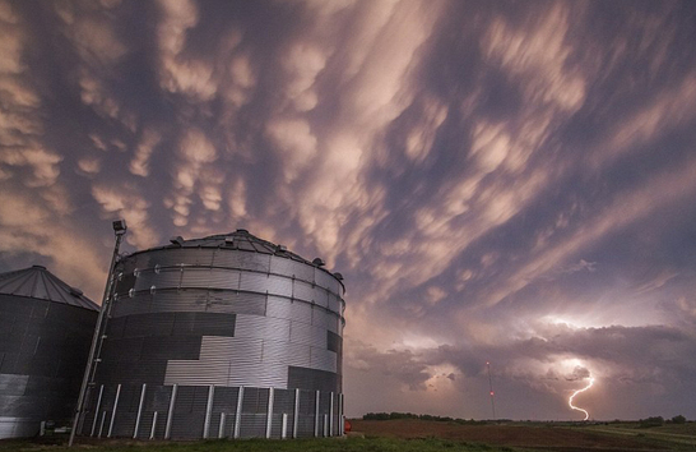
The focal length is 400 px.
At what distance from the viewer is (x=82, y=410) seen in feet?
108

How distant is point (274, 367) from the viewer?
113ft

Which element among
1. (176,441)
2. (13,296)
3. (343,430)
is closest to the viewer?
(176,441)

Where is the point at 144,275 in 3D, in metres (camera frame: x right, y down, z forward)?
(-18.92, 4.68, 37.42)

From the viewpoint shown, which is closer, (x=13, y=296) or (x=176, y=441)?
(x=176, y=441)

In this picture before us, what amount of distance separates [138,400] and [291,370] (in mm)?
12155

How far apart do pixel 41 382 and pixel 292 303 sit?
22587 mm

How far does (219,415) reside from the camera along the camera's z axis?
31151 mm

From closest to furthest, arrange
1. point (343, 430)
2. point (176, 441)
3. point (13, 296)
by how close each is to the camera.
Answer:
point (176, 441) < point (13, 296) < point (343, 430)

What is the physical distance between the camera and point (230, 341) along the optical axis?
110ft

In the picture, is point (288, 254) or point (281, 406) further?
point (288, 254)

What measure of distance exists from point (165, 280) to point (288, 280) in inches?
438

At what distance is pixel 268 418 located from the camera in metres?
32.4

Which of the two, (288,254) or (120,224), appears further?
(288,254)

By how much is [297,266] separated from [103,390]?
19.3 meters

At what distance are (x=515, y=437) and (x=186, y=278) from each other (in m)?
44.5

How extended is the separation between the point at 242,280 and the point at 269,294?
108 inches

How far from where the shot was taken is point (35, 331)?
117 ft

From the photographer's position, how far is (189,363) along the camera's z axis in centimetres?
3238

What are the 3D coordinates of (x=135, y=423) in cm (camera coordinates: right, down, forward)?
(-1634, 1525, 3069)

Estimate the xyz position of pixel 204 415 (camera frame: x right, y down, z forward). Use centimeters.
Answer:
(-1111, 1475, 3086)

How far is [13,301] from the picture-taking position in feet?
116

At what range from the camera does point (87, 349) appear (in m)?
39.3
